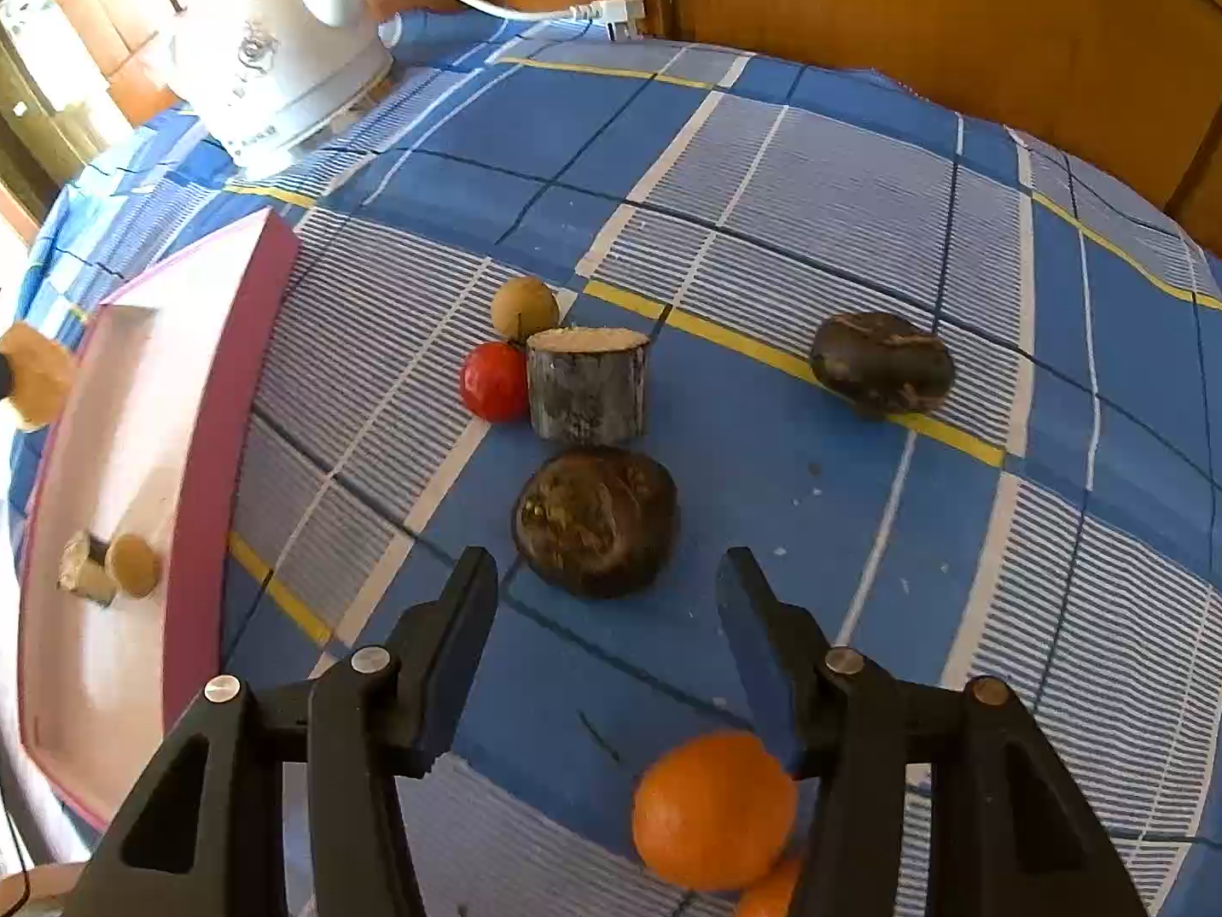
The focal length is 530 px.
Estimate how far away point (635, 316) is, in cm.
18.5
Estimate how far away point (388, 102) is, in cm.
30.1
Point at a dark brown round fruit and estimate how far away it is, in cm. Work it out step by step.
Pixel: (596, 516)
Opposite edges: (515, 506), (672, 536)
Size in pixels = sqrt((672 - 515)**2 + (536 - 506)**2) = 160 px
Actual size ~ 4.3 cm
Depth = focal length * actual size / size in pixels = 530 * 4.3 / 160 = 14.2 cm
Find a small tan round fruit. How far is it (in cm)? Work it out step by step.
Pixel: (524, 309)
Opposite edges: (492, 321), (552, 294)
Size in pixels = sqrt((552 - 492)**2 + (321 - 294)**2) = 66 px
Actual size ~ 2.2 cm
Depth = focal length * actual size / size in pixels = 530 * 2.2 / 66 = 17.7 cm
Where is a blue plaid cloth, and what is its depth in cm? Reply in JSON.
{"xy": [1012, 547], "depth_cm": 12.7}
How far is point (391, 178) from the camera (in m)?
0.243
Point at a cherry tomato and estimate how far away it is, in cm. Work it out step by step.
Pixel: (496, 366)
Opposite edges: (493, 341), (493, 421)
Size in pixels = 421 - 341 = 80 px
Actual size ~ 2.5 cm
Depth = focal length * actual size / size in pixels = 530 * 2.5 / 80 = 16.6 cm
